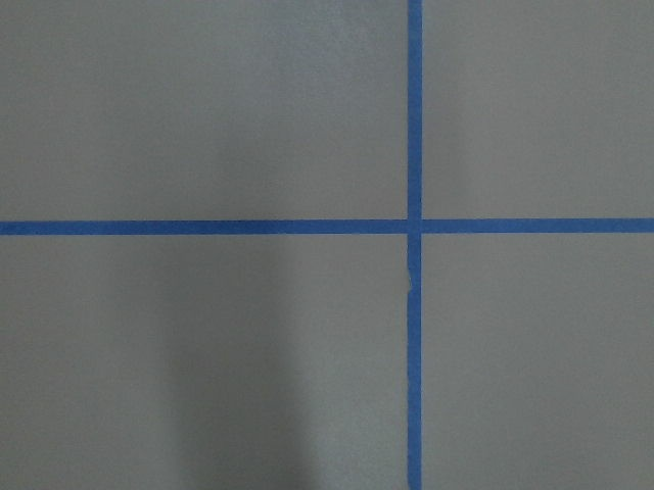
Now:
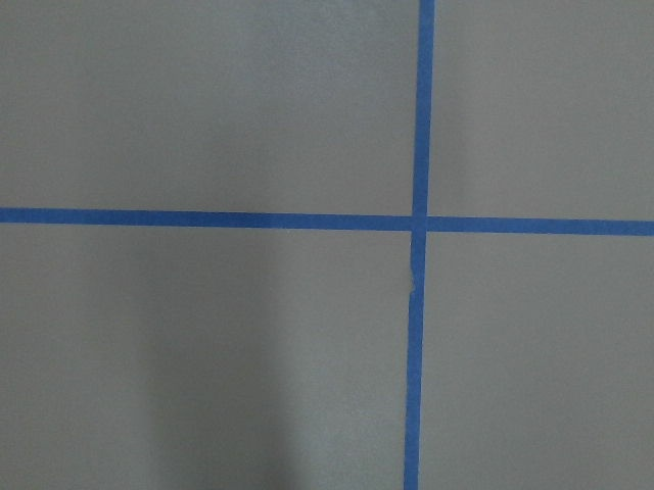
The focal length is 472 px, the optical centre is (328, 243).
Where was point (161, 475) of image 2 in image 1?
[177, 471]
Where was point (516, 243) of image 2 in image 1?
[508, 242]
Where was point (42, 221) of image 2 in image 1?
[63, 233]
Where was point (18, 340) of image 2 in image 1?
[42, 345]
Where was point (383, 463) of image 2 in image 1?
[387, 457]
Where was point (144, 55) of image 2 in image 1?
[154, 77]
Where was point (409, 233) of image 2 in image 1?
[405, 235]
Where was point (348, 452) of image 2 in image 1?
[354, 446]
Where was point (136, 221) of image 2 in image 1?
[149, 230]
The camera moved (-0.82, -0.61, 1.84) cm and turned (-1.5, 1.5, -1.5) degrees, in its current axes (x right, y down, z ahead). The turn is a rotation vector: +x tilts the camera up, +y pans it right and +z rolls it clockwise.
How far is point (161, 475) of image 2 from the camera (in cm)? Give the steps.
Same point in image 1: (177, 471)
Lens distortion: small
Corrected for the turn = (177, 471) rotated by (1.5, -1.5, 1.5) degrees = (159, 454)
Disparity in y = 454 - 475 = -21 px
Pixels from centre = 454 - 243 = 211 px
Depth = (focal length * move down - pixels from centre * move ahead) / disparity = (472 * (-0.61) - 211 * 1.84) / (-21) = (-287.92 - 388.24) / (-21) = -676.16 / (-21) = 32.2 cm
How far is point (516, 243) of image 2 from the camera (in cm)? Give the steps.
Same point in image 1: (508, 242)
Lens distortion: small
Corrected for the turn = (508, 242) rotated by (1.5, -1.5, 1.5) degrees = (494, 234)
Disparity in x = 494 - 516 = -22 px
Pixels from centre = 494 - 328 = 166 px
Depth = (focal length * move right - pixels from centre * move ahead) / disparity = (472 * (-0.82) - 166 * 1.84) / (-22) = (-387.04 - 305.44) / (-22) = -692.48 / (-22) = 31.5 cm
